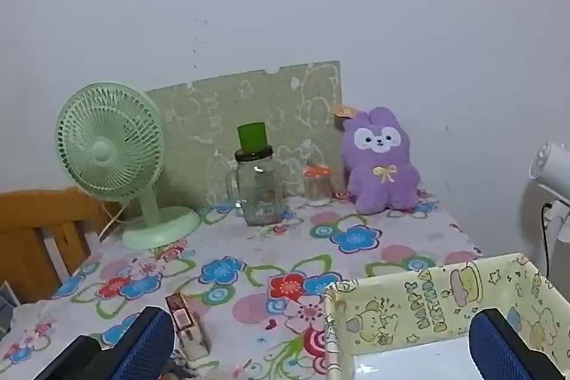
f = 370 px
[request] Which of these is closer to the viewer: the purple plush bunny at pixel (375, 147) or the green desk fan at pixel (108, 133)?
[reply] the green desk fan
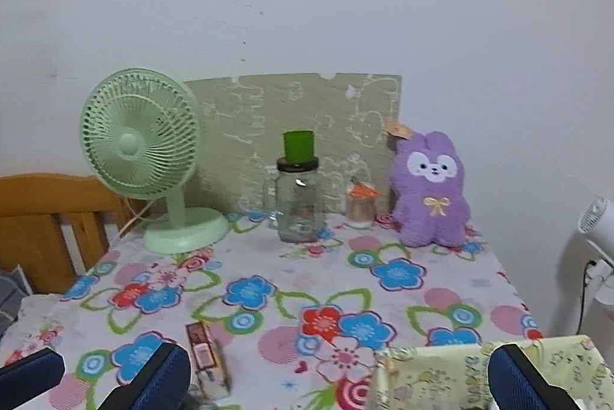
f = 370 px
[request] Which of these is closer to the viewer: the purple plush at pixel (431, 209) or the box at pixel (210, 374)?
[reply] the box
